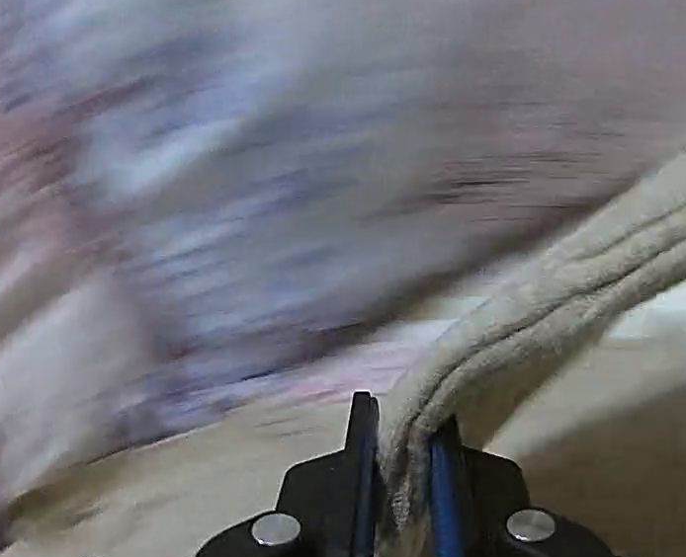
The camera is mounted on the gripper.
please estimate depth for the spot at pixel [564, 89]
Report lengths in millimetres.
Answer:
251 millimetres
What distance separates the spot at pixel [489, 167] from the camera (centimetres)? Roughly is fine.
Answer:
28 centimetres
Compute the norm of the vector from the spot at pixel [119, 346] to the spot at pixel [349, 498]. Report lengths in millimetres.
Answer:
270 millimetres
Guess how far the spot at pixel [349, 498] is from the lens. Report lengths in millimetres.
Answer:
91 millimetres
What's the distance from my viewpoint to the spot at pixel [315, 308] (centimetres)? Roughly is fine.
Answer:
31 centimetres
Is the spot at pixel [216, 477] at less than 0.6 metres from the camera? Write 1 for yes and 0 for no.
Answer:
1
